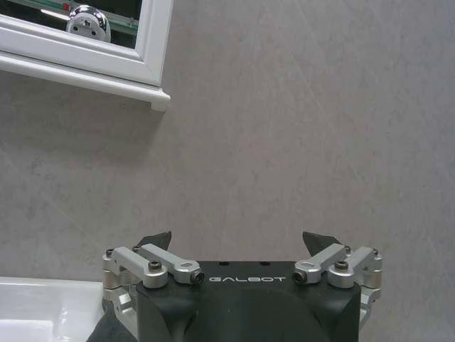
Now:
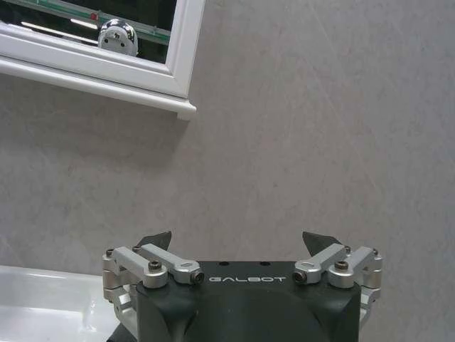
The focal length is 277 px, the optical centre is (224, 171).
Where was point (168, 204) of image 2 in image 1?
[144, 201]
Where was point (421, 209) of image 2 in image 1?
[402, 199]
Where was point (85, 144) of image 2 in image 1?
[50, 138]
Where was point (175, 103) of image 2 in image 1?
[147, 92]
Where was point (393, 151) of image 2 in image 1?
[375, 140]
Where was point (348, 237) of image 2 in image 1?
[331, 229]
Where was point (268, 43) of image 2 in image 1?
[246, 29]
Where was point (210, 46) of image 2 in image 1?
[184, 32]
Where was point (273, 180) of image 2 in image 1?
[254, 173]
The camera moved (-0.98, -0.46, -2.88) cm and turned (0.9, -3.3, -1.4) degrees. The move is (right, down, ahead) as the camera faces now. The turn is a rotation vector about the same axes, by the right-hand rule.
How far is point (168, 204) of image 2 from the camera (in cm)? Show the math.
Match in image 1: (144, 201)
Lens distortion: small
Corrected for the turn = (144, 201) rotated by (-0.9, 3.3, 1.4) degrees = (160, 203)
Disparity in x = 160 - 168 = -8 px, too small to triangulate
Depth: about 59.0 cm
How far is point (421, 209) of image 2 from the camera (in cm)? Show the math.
Match in image 1: (402, 199)
Lens distortion: small
Corrected for the turn = (402, 199) rotated by (-0.9, 3.3, 1.4) degrees = (425, 209)
Disparity in x = 425 - 421 = 4 px, too small to triangulate
Depth: about 70.2 cm
